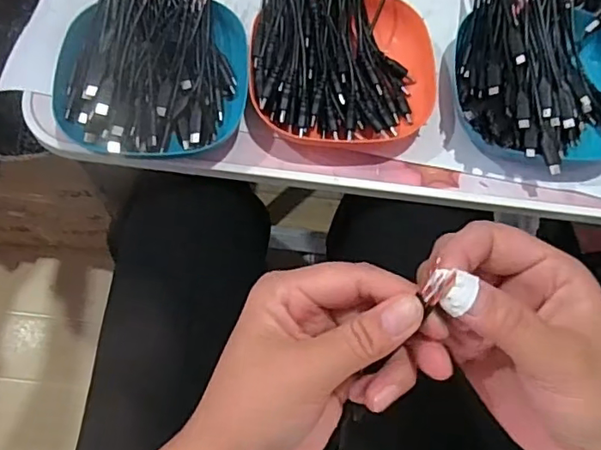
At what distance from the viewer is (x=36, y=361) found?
0.886m

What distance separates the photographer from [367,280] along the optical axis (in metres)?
0.255

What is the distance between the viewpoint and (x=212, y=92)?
42.4 cm

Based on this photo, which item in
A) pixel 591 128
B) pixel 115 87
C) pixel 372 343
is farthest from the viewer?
pixel 591 128

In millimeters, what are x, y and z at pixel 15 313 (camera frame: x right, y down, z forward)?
(-446, 137, 887)

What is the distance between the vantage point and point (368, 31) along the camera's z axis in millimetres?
444

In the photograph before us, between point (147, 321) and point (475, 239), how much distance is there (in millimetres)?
292

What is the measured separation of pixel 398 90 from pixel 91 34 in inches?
9.34

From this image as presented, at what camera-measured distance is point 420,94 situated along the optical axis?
432 mm

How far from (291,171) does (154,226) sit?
0.395ft

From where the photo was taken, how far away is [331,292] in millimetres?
257

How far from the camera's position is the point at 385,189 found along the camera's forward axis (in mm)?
423

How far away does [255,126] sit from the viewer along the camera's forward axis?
430 mm

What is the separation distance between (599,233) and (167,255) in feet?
2.082

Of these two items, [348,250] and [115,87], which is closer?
[115,87]

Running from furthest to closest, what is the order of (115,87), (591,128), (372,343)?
(591,128)
(115,87)
(372,343)

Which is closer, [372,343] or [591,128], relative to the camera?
[372,343]

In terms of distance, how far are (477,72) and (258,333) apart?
10.64 inches

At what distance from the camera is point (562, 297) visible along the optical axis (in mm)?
255

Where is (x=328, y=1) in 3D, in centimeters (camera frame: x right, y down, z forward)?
(2.1, -17.2, 43.0)

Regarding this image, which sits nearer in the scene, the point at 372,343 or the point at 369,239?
the point at 372,343

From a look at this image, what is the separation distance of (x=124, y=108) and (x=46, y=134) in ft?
0.229

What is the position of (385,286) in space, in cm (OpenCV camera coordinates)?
(3.7, 2.7, 25.2)
